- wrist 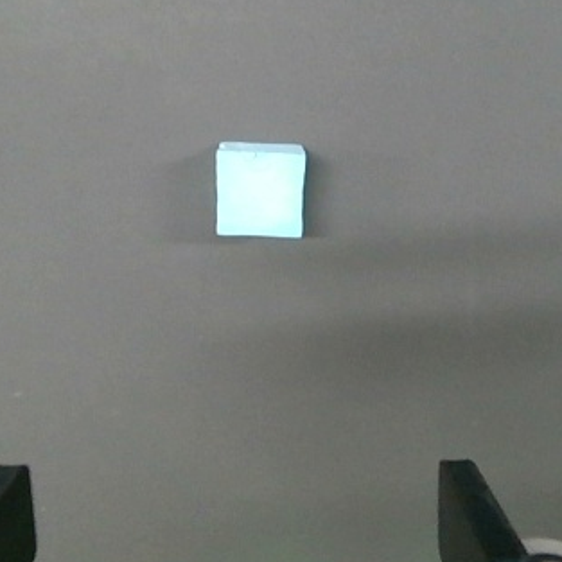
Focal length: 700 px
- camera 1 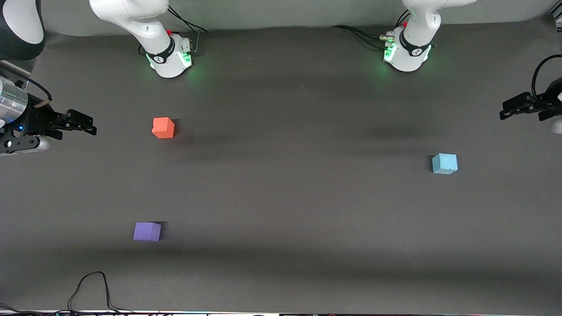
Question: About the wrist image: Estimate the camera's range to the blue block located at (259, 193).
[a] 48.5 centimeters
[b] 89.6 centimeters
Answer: [a] 48.5 centimeters

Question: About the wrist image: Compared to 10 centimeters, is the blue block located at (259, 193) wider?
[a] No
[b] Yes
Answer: [a] No

